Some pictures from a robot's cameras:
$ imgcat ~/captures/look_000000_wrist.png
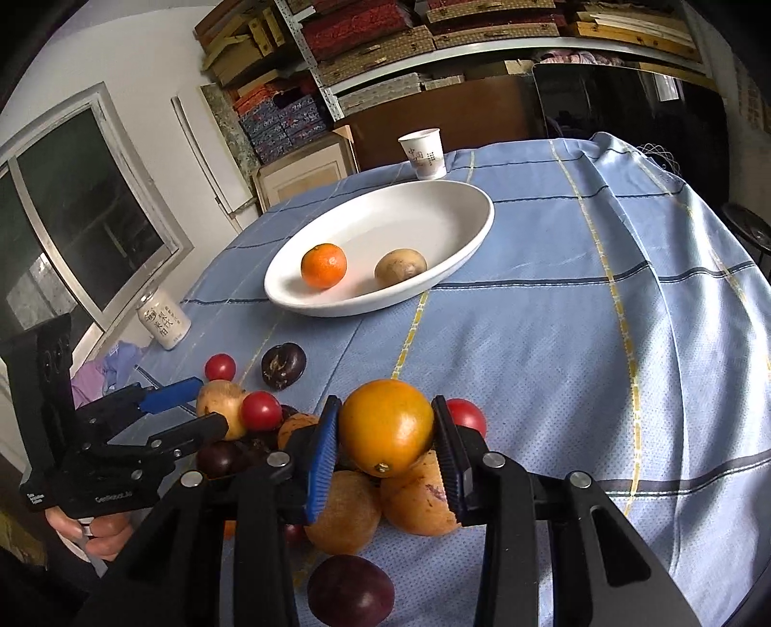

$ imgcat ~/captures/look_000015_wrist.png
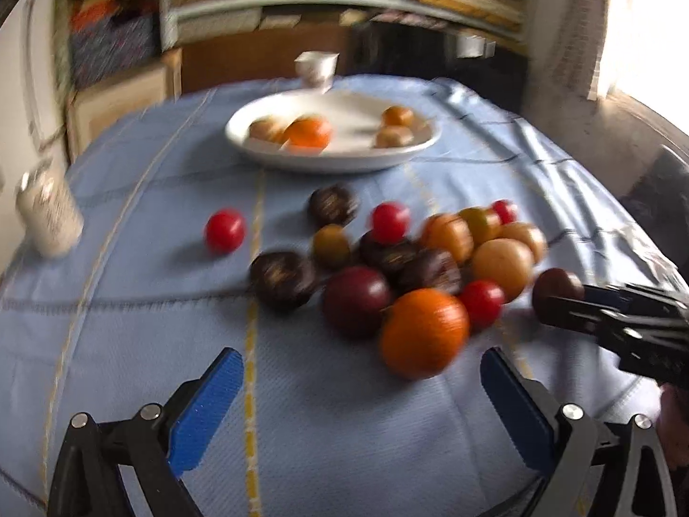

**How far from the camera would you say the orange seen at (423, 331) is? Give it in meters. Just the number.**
0.127

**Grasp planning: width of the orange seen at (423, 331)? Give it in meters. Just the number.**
0.040

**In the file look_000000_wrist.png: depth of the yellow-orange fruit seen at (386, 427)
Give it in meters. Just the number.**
0.098

